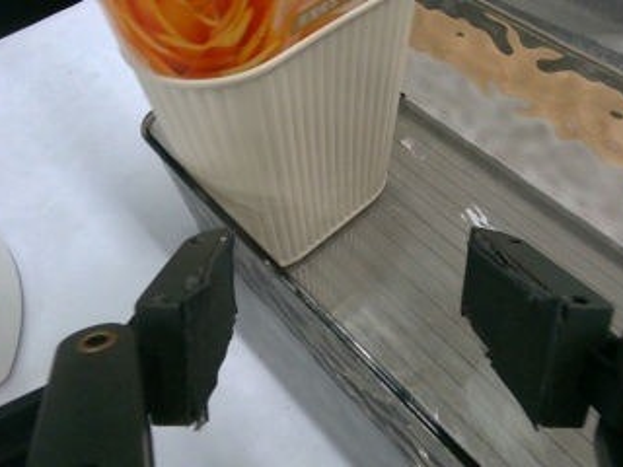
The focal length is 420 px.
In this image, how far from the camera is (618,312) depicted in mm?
191

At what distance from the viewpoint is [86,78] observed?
0.29 m

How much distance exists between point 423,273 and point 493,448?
7.9cm

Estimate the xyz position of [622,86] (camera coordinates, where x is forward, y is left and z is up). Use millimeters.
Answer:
(162, -120, 57)

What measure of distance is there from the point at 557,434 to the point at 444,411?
0.04m

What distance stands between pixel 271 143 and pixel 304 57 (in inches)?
1.10

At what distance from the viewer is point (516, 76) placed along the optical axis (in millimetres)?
196

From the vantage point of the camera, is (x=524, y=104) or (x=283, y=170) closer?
(x=283, y=170)

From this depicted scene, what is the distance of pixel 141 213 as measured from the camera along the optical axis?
0.760ft

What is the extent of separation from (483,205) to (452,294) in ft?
0.18

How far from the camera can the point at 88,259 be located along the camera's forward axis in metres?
0.22

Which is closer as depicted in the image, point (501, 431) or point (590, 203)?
point (501, 431)

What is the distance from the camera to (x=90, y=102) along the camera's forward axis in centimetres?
27.7

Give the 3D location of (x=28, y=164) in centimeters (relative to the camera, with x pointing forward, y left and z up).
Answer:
(25.3, 17.0, 4.2)

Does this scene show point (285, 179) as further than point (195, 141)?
Yes

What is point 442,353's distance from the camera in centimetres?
18.6

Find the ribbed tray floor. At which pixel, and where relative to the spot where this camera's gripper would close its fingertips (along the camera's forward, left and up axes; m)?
(407, 292), offset (0.089, -0.037, -0.022)

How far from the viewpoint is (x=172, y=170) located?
149 millimetres
